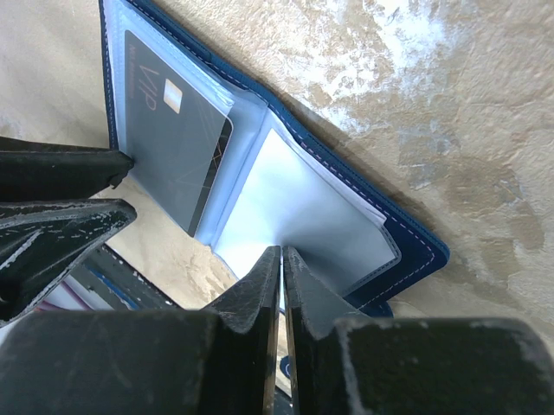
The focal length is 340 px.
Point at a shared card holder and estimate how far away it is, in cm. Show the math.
Location: (231, 166)
Edge pixels: (104, 54), (386, 299)
Size in pixels = √((386 - 104)² + (299 - 54)²) = 374 px
Real size ≈ 15.4 cm
Depth = focal length × real size / size in pixels = 340 × 15.4 / 374 = 14.0 cm
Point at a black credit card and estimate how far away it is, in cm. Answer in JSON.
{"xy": [177, 134], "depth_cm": 13.6}
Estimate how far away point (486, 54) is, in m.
0.08
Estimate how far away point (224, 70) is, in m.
0.12
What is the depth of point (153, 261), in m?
0.26
